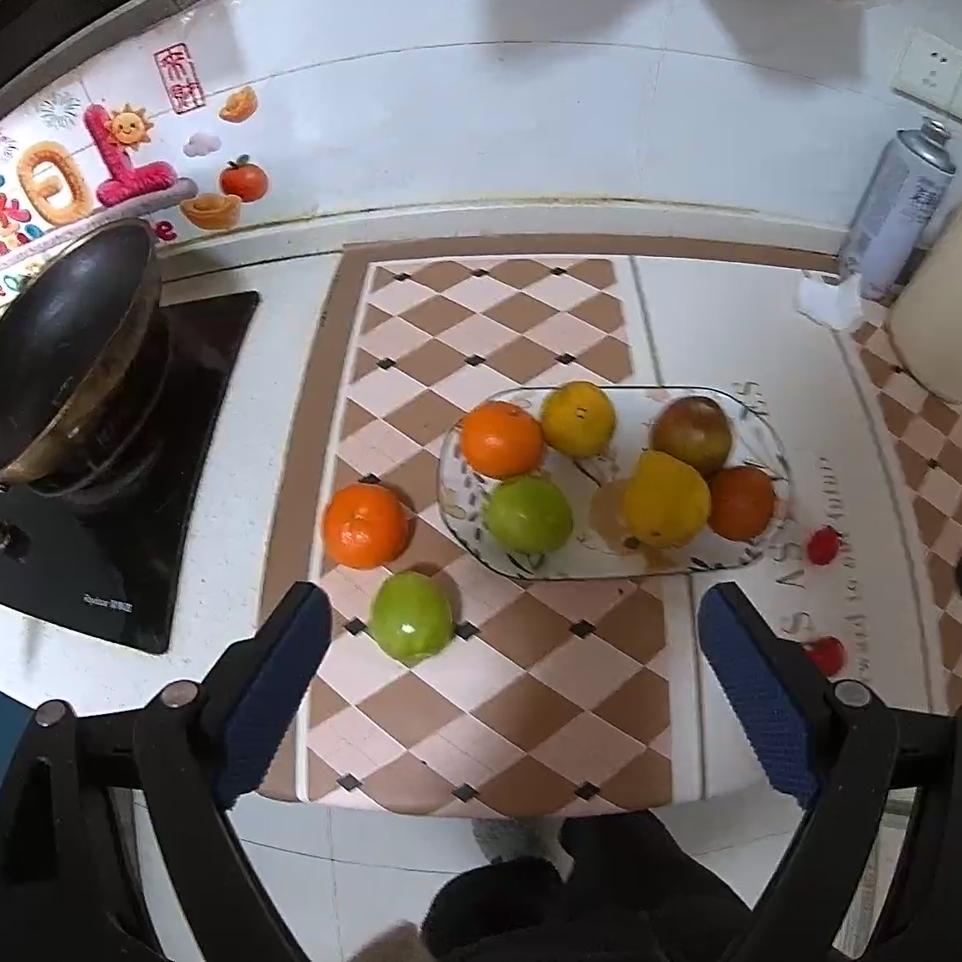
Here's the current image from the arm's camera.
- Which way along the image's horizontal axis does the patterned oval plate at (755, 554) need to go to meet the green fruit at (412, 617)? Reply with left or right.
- Left
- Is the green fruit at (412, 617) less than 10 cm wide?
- Yes
